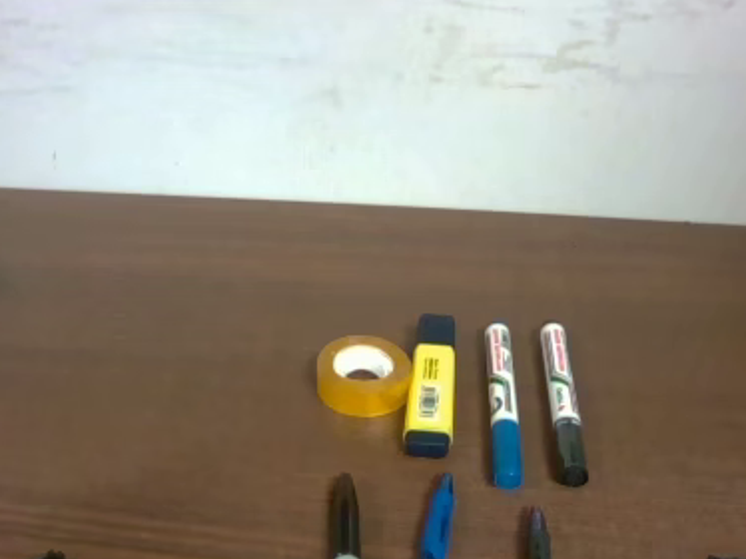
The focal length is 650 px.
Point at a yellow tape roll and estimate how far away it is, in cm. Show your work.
Location: (360, 396)
Edge pixels: (318, 376), (409, 376)
Apparent size = 409 - 318 = 91 px
Real size ≈ 5.3 cm
Depth = focal length · real size / apparent size = 650 · 5.3 / 91 = 37.9 cm
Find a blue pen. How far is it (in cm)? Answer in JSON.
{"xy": [505, 430], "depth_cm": 34.5}
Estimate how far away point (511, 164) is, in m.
0.593
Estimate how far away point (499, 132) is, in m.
0.577
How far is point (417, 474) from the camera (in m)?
0.336
